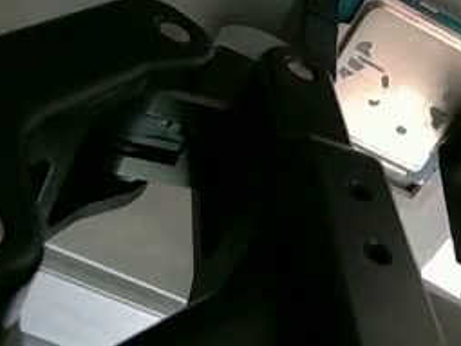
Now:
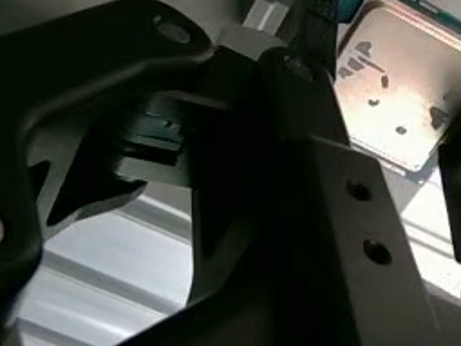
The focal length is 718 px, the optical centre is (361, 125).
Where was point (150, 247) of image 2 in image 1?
[120, 319]
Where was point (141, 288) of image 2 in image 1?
out of view
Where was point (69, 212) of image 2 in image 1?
on the gripper
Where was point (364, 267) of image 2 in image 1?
on the gripper
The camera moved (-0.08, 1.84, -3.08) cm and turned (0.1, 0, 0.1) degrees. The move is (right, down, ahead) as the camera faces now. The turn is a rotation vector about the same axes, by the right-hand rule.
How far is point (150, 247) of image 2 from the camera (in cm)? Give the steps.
Same point in image 1: (120, 319)
Lens distortion: small
Without the rotation = (120, 319) rotated by (-0.1, 0, -0.1) degrees = (120, 321)
Disparity in y = 321 − 247 = 74 px
Pixels from centre = 321 − 125 = 196 px
Depth = (focal length × move down − pixels from centre × move ahead) ÷ disparity = (718 × 1.84 − 196 × (-3.08)) ÷ 74 = (1321.12 − (-603.68)) ÷ 74 = 1924.8 ÷ 74 = 26.0 cm
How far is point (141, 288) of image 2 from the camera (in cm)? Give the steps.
Same point in image 1: out of view, so can't triangulate
Depth by eye ≈ 27.1 cm
